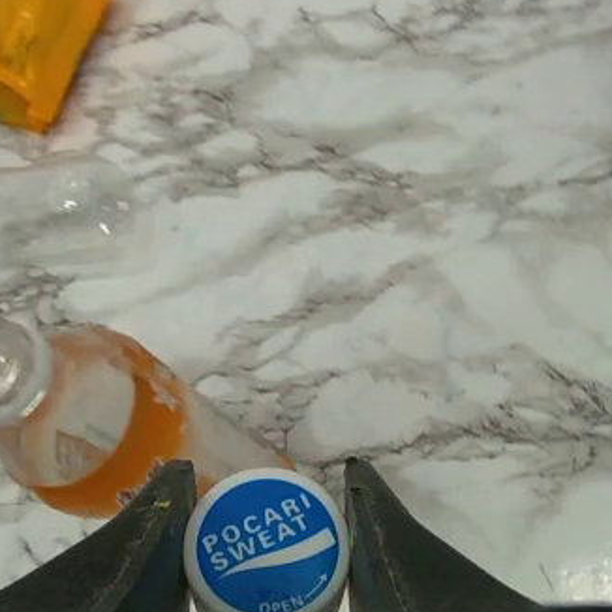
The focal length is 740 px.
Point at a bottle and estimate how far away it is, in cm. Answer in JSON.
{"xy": [81, 408], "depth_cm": 22.2}
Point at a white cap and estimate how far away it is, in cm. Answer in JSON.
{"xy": [265, 539], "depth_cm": 12.4}
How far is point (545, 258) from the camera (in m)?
0.395
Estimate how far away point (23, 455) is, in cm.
22.5
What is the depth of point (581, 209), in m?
0.398
